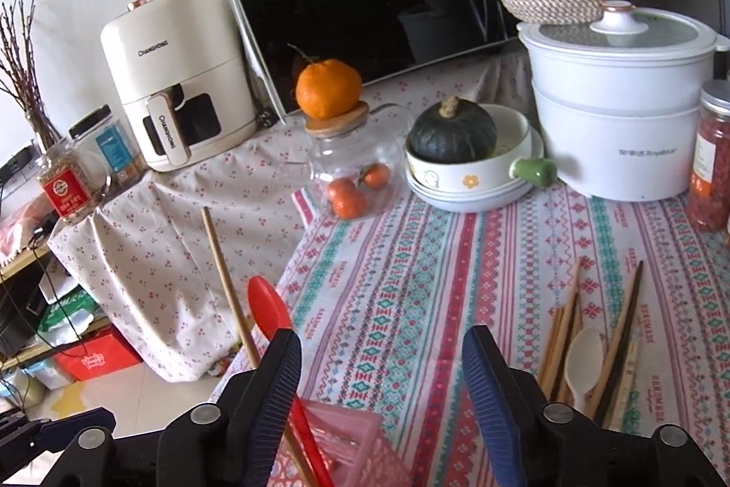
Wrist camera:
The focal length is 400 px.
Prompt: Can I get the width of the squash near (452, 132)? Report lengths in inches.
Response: About 3.9 inches across.

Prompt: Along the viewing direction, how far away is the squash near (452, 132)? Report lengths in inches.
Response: Estimated at 16.7 inches.

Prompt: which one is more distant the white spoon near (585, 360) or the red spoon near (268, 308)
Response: The white spoon is further away.

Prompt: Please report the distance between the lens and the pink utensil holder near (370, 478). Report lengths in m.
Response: About 0.178 metres.

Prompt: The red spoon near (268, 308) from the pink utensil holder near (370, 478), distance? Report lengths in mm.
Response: Close to 107 millimetres.

